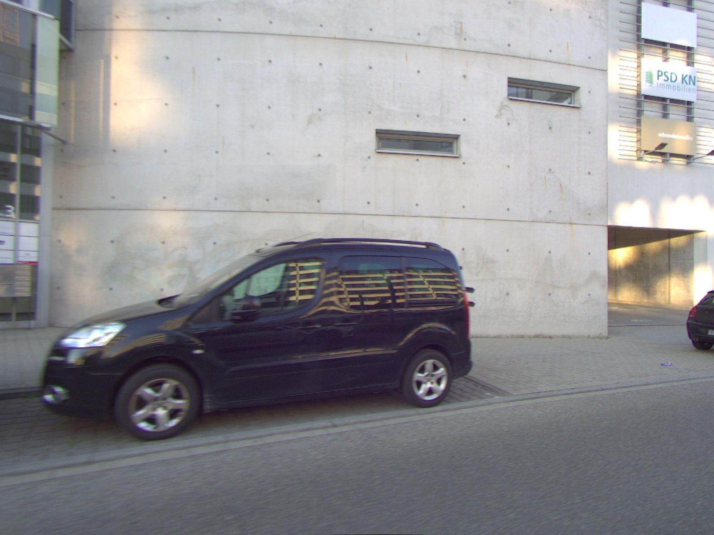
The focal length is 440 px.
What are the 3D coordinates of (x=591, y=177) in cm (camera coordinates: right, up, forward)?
(619, 229, 1126)

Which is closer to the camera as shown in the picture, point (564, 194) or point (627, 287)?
point (564, 194)

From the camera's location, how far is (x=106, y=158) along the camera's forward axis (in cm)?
1041

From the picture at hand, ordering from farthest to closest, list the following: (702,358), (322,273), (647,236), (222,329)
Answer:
(647,236), (702,358), (322,273), (222,329)

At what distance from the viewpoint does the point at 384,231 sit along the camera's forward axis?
10.4 metres

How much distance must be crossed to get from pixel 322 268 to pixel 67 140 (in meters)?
9.22

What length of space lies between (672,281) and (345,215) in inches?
735

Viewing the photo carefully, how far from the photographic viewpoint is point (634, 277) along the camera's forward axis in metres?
21.8

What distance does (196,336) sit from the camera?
3979 mm

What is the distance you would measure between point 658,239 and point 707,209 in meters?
2.35

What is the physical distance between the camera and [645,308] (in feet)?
60.2

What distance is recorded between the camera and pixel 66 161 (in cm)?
1050

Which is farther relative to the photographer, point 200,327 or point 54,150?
point 54,150

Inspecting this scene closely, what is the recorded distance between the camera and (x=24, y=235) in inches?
404

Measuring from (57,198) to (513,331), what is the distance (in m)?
11.2

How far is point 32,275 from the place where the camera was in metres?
10.4

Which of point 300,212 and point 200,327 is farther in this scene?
point 300,212

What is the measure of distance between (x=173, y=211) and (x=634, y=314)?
54.7 ft

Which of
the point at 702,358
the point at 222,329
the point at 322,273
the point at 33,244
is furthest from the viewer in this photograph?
the point at 33,244

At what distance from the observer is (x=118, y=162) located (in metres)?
10.4

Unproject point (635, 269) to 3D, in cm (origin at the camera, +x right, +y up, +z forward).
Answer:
(1434, -13, 2179)

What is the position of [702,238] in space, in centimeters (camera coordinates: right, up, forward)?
(1603, 128, 1952)

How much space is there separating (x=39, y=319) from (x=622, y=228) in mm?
24457
